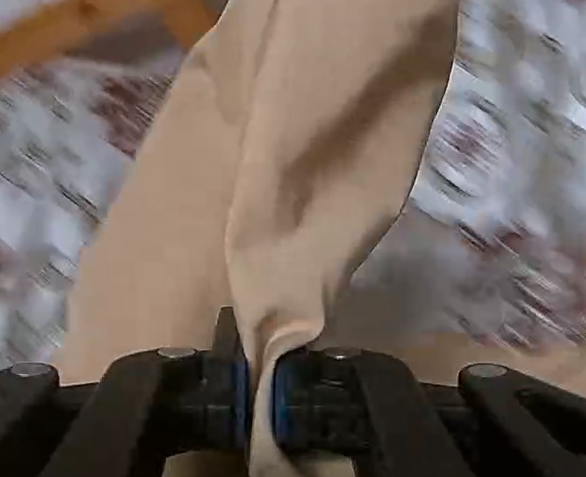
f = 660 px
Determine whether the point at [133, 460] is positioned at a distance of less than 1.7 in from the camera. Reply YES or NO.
NO
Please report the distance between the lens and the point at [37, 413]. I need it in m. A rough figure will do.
0.08 m
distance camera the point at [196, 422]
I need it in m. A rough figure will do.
0.10 m
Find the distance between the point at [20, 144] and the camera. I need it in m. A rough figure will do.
0.73 m
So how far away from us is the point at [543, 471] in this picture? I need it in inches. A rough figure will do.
3 in
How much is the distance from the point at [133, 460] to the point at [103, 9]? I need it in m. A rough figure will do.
0.78 m
